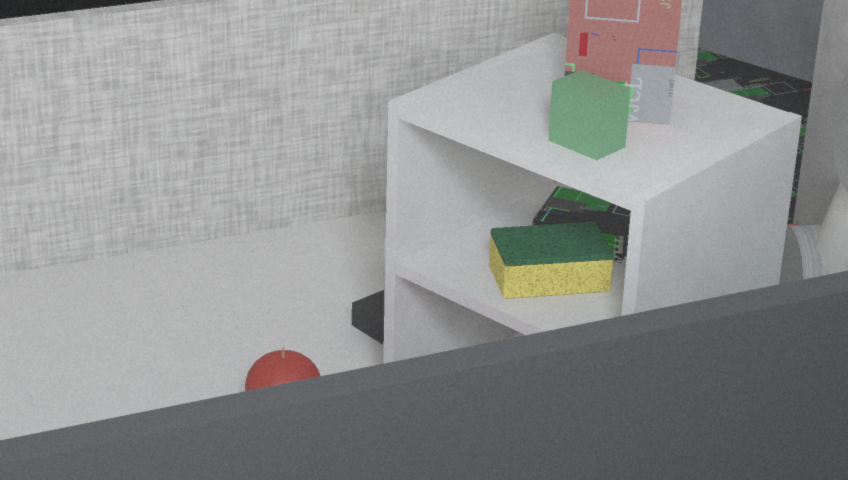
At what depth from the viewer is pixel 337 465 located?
36.08 inches

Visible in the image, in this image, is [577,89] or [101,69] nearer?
[577,89]

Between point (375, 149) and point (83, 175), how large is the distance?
1.118 ft

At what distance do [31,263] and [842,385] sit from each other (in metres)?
1.155

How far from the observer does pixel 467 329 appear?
1.787 metres

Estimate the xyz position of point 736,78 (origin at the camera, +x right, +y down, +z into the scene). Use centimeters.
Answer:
(83.2, -43.0, 481.2)

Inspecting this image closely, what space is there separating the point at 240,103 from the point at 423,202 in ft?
1.321

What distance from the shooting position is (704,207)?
1509 millimetres

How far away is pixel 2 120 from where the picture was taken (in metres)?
1.888

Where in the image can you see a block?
(589, 114)

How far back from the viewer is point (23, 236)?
1.957 m

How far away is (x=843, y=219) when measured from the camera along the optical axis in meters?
1.607

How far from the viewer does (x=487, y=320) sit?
180.9 centimetres

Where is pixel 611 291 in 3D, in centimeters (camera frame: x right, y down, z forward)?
(16.8, 4.6, 162.2)

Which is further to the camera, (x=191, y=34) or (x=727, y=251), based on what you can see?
(x=191, y=34)

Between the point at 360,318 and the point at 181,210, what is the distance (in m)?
0.276

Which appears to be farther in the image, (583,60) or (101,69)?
(101,69)

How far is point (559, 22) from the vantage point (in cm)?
210.7
